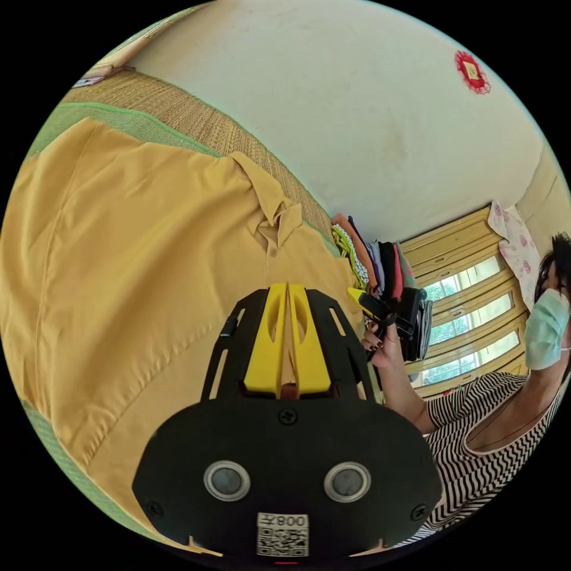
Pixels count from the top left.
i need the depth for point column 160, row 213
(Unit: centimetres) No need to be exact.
around 16 centimetres
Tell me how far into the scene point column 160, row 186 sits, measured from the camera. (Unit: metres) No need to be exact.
around 0.16 metres
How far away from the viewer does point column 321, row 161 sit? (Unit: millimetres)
around 634 millimetres
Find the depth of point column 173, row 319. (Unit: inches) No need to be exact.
around 6 inches
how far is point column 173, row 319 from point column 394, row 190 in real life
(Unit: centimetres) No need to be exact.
around 127 centimetres
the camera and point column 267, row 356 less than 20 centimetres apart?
yes
